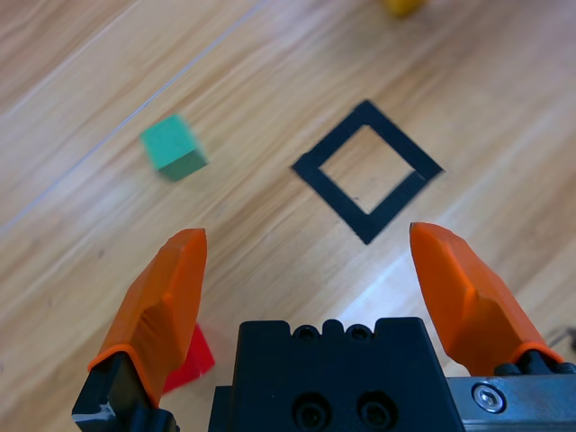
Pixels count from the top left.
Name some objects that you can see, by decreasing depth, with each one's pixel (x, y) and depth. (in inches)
- black square frame: [367, 228]; 12.8 in
- green cube: [172, 148]; 12.1 in
- red block: [199, 360]; 11.3 in

